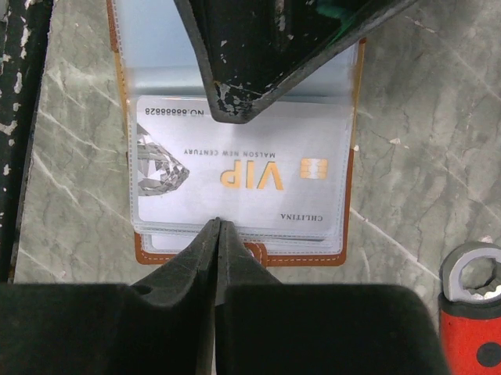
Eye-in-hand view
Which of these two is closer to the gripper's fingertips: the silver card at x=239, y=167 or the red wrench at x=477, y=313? silver card
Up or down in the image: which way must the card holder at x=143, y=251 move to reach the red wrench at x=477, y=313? down
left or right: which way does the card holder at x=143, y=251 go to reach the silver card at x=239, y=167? right
